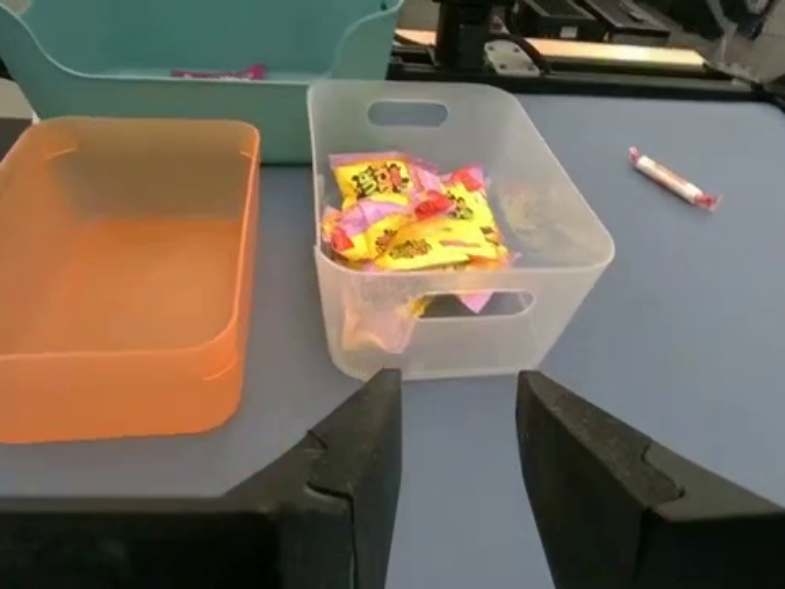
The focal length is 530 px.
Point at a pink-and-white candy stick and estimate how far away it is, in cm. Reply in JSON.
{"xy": [645, 164], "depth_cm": 46.5}
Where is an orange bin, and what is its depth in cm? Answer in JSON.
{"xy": [71, 308], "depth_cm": 29.0}
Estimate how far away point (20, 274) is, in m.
0.274
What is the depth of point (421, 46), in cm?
57.2
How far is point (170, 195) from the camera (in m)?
0.346
